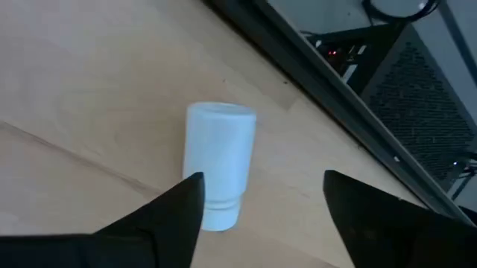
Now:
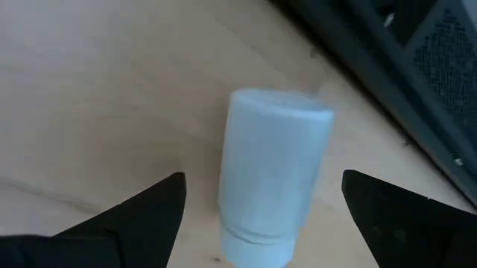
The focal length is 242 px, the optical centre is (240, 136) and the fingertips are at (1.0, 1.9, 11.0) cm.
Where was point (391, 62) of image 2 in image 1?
[336, 89]
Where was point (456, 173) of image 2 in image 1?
[394, 166]
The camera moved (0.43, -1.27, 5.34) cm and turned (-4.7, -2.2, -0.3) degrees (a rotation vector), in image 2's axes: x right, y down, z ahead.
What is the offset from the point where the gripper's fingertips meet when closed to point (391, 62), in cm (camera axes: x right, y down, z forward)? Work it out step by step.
Match in image 1: (336, 89)
Lens distortion: small
With the camera's turn undone = (336, 89) rotated by (4.7, 2.2, 0.3) degrees = (349, 68)
Shift in x = 349 − 391 = -42 px
Pixels from centre = 349 − 240 = 109 px
Depth = (focal length × move right − pixels from centre × move ahead) / shift = (242 × 0.43 − 109 × 5.34) / (-42) = (104.06 − 582.06) / (-42) = -478 / (-42) = 11.4 cm
Right of the camera = (x − centre x) × depth / focal length = (391 − 240) × 11.4 / 242 = 7.1 cm
Down from the camera = (y − centre y) × depth / focal length = (62 − 136) × 11.4 / 242 = -3.5 cm
From the fingertips = (right, down, depth) − fingertips = (7.1, -3.5, 11.4) − (1.0, 1.9, 11.0) = (6.1, -5.4, 0.4) cm
Would closing now pinch that exact spot? no
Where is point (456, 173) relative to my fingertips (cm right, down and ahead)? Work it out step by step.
Match in image 1: (394, 166)
Lens distortion: small
With the camera's turn undone = (394, 166) rotated by (4.7, 2.2, 0.3) degrees = (406, 147)
Shift in x = 406 − 456 = -50 px
Pixels from centre = 406 − 240 = 166 px
Depth = (focal length × move right − pixels from centre × move ahead) / shift = (242 × 0.43 − 166 × 5.34) / (-50) = (104.06 − 886.44) / (-50) = -782.38 / (-50) = 15.6 cm
Right of the camera ≈ 14.1 cm
Down from the camera ≈ 2.4 cm
From the fingertips = (right, down, depth) − fingertips = (14.1, 2.4, 15.6) − (1.0, 1.9, 11.0) = (13.1, 0.5, 4.6) cm
Would closing now pinch that exact spot? no
